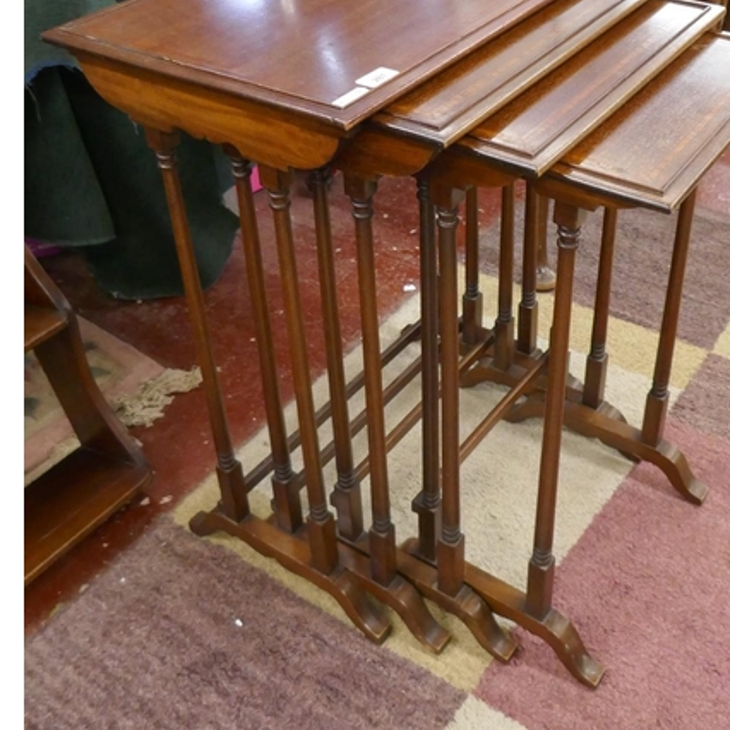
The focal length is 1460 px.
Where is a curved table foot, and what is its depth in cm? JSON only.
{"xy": [299, 566], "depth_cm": 172.8}
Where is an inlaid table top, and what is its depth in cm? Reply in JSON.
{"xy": [343, 12], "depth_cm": 146.7}
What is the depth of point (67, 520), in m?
1.785
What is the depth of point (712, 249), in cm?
234.2
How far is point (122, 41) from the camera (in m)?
1.430
